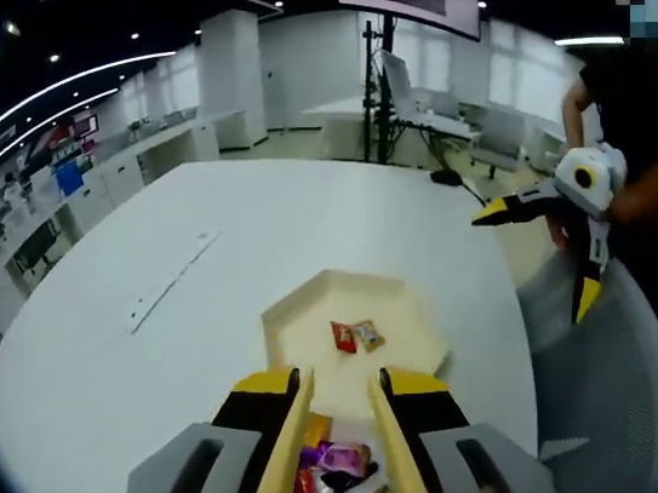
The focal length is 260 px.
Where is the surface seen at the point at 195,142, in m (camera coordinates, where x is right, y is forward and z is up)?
(-1.573, 2.557, 1.244)

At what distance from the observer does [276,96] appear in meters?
4.270

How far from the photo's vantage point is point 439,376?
0.249 metres

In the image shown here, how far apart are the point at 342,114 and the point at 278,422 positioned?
7.320 feet

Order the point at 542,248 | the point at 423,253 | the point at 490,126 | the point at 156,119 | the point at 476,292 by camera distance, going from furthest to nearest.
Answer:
1. the point at 156,119
2. the point at 490,126
3. the point at 542,248
4. the point at 423,253
5. the point at 476,292

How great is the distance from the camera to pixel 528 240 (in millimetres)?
1642

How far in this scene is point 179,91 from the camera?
3.792 meters

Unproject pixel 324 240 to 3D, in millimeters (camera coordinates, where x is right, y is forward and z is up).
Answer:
(-9, 471, 11)

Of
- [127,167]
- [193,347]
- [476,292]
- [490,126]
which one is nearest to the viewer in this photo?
[193,347]

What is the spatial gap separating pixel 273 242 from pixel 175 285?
201 mm

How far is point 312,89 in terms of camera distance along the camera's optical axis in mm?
4075

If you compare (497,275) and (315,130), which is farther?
(315,130)

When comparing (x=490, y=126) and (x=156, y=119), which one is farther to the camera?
(x=156, y=119)

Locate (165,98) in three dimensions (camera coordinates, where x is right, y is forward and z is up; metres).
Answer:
(-3.482, 3.948, 3.185)

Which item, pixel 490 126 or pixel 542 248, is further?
pixel 490 126

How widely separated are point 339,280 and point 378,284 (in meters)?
0.054

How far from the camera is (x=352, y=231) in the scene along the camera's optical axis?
0.489m

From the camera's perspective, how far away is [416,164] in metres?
2.493

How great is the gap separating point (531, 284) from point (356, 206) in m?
0.395

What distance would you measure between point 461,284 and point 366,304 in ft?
0.526

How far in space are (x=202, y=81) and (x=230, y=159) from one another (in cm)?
179.8

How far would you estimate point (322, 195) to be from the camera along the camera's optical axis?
2.035ft

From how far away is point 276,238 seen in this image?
484 mm
